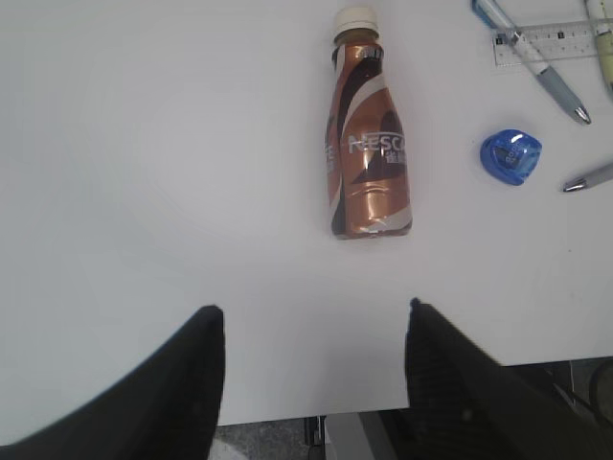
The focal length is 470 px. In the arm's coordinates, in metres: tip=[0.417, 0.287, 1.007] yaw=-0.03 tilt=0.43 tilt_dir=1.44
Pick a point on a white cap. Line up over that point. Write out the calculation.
White cap: at (350, 18)
Where the gripper would land: (296, 272)
Offset right in the picture ≈ 0.035 m
Offset up in the picture ≈ 0.182 m
Picture right, in the arm's axes = (cos(yaw), sin(yaw)) = (cos(-0.03), sin(-0.03)) = (1.000, -0.030)
Picture up, in the arm's axes = (-sin(yaw), cos(yaw)) = (0.030, 1.000)
Move = offset right × picture right + offset up × picture up = 0.035 × (1.000, -0.030) + 0.182 × (0.030, 1.000) = (0.040, 0.181) m
Goal = tip + move = (0.417, 0.287) + (0.040, 0.181) = (0.457, 0.468) m
Distance to move = √(0.040² + 0.181²) = 0.185 m
Lined up already (within 0.02 m)? 0.185 ≥ 0.02, so no
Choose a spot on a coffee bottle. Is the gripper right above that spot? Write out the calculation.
Coffee bottle: at (365, 138)
Where the gripper would land: (296, 272)
Offset right in the picture ≈ 0.043 m
Offset up in the picture ≈ 0.093 m
Picture right, in the arm's axes = (cos(yaw), sin(yaw)) = (cos(-0.03), sin(-0.03)) = (1.000, -0.030)
Picture up, in the arm's axes = (-sin(yaw), cos(yaw)) = (0.030, 1.000)
Move = offset right × picture right + offset up × picture up = 0.043 × (1.000, -0.030) + 0.093 × (0.030, 1.000) = (0.046, 0.092) m
Goal = tip + move = (0.417, 0.287) + (0.046, 0.092) = (0.463, 0.379) m
Distance to move = √(0.046² + 0.092²) = 0.103 m
Lined up (within 0.02 m)? 0.103 ≥ 0.02, so no
